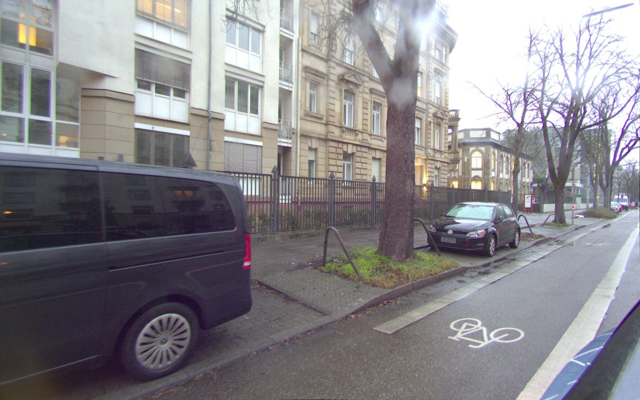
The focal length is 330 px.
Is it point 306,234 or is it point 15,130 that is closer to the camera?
point 306,234

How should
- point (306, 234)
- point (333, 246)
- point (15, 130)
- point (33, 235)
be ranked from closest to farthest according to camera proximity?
point (33, 235), point (333, 246), point (306, 234), point (15, 130)

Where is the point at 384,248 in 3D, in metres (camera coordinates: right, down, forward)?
(1.46, 1.07, 7.07)

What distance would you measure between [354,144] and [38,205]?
65.3 feet

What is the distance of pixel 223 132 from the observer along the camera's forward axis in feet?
49.8

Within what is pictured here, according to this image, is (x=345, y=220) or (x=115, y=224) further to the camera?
(x=345, y=220)

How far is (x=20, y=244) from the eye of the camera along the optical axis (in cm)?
224

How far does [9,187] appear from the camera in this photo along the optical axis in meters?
2.30

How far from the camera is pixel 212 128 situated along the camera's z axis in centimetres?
1478

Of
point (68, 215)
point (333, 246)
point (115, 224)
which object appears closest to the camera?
point (68, 215)

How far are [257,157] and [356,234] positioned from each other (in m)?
7.16

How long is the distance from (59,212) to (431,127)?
2947 cm

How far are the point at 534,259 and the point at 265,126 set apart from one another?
12.6m

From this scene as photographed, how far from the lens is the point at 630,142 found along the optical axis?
37.2 m

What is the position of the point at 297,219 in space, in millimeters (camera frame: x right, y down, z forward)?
(-597, 756, 11014)

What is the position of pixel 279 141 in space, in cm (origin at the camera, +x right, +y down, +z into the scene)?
(-192, -279, 1755)

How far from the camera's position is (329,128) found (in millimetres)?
19901

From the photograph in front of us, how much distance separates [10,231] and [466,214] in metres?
10.2

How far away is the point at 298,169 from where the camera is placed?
18.5 meters

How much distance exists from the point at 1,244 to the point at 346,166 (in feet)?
65.0

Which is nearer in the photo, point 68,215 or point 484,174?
point 68,215

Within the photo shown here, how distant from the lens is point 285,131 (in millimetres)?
17945

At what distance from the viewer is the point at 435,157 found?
29.0 metres
